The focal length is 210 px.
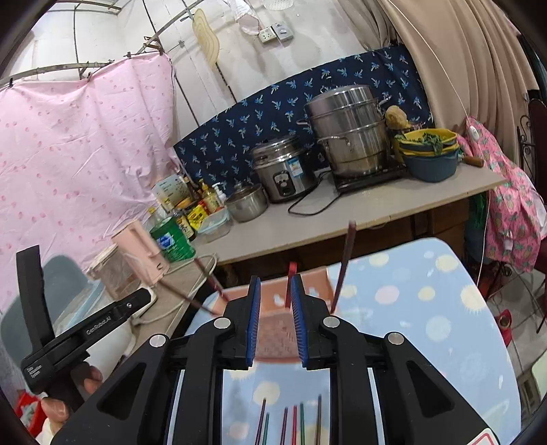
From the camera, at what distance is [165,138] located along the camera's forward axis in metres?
1.030

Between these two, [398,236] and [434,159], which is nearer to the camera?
[434,159]

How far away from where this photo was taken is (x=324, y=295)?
1.003ft

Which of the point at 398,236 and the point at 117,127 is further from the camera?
the point at 117,127

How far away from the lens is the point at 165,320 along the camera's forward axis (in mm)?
473

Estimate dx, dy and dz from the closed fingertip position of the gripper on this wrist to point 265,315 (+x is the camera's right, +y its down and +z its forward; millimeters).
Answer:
(-13, 75, 133)

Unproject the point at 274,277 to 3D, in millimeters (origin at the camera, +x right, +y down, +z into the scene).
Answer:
(-1, 190, 843)

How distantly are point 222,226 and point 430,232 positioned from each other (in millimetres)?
821

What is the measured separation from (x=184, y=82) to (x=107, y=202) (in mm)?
879

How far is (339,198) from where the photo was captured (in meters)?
0.735

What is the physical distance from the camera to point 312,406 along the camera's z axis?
23.2 cm

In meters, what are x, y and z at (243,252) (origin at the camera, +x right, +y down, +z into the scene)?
(-0.104, 0.072, 0.688)

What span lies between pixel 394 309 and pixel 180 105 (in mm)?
1457

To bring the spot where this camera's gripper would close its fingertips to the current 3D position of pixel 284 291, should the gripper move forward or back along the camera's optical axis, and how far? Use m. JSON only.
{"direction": "forward", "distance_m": 0.190}

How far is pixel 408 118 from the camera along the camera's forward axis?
74.7 centimetres

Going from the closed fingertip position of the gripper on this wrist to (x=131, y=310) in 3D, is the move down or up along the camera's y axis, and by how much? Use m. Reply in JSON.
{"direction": "down", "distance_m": 0.042}

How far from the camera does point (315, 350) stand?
0.214 feet

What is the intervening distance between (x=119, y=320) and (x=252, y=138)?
107.5 centimetres

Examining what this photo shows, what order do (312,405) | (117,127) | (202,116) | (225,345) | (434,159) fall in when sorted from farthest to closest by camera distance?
(202,116) > (117,127) > (434,159) > (312,405) > (225,345)

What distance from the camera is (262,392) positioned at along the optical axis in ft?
0.932

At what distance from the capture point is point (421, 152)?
1.658 ft

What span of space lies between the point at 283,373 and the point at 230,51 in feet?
4.660

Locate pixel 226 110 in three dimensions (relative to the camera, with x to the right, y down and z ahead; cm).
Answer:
(-25.5, -63.3, 97.8)

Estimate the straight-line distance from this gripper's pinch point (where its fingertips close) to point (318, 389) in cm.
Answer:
25.3

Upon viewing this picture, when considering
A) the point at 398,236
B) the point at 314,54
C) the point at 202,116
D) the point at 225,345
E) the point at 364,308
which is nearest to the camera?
the point at 225,345

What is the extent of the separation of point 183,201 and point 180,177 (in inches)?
8.08

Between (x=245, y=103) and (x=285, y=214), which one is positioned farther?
(x=245, y=103)
